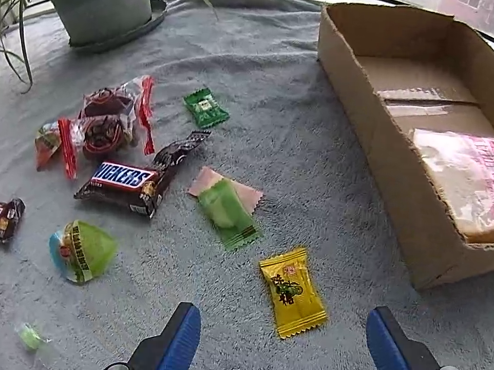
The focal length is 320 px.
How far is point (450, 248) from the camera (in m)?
0.135
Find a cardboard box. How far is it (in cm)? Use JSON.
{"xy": [402, 70], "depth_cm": 28.0}
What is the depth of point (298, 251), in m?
0.184
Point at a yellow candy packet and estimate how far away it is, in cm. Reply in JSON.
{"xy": [297, 304], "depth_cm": 16.9}
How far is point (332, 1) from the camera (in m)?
0.343
